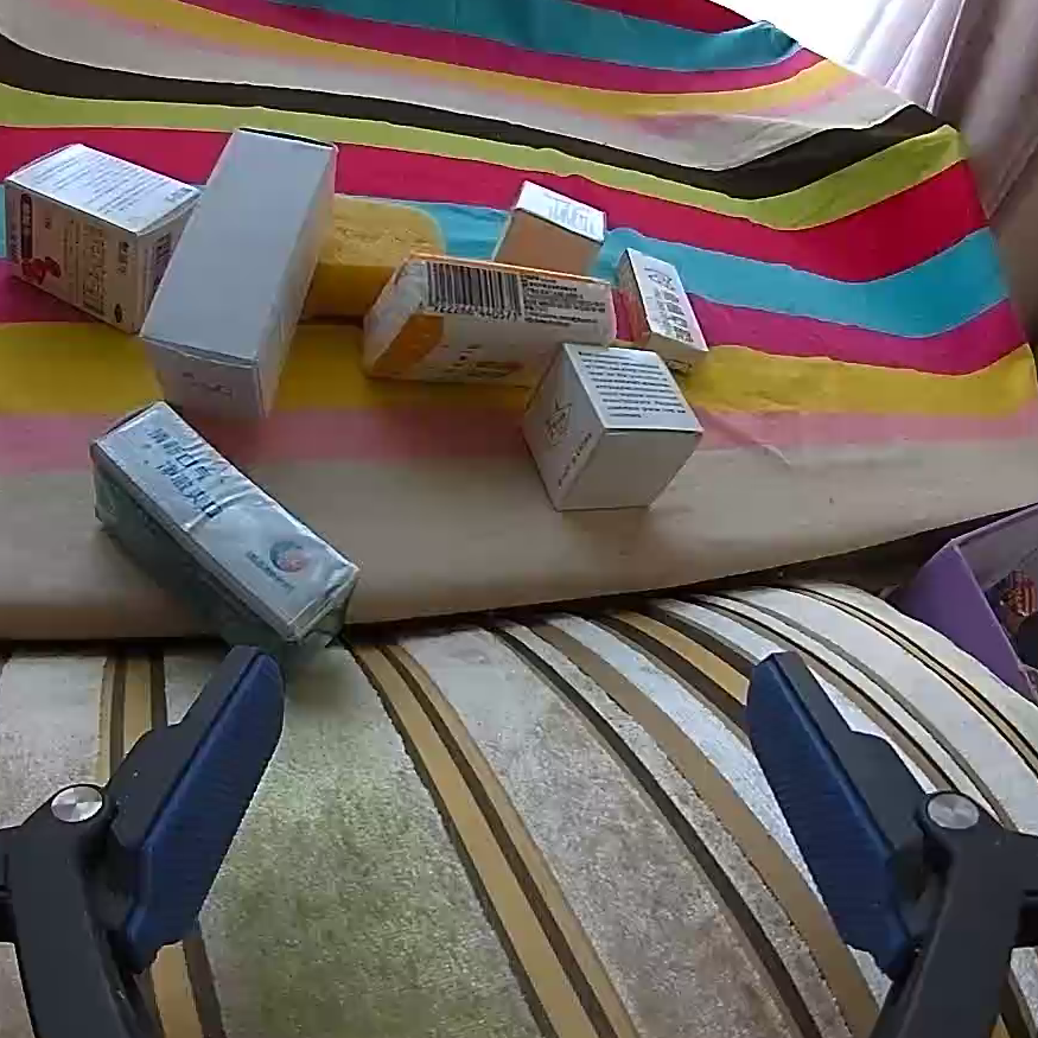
To reach the tall white box near [241, 273], the white cube box near [611, 425] would have to move horizontally in the image, toward the left.
In distance from the camera, the teal-and-silver carton near [222, 530] compared with the orange-and-white carton near [489, 322] is closer.
Horizontal move in the image needed to bring the orange-and-white carton near [489, 322] to the tall white box near [241, 273]: left.
To reach the striped sofa cushion near [476, 884], the tall white box near [241, 273] would have to move horizontally in the image, toward the right.
The photo shows the orange-and-white carton near [489, 322], relative to the teal-and-silver carton near [222, 530], on the right.
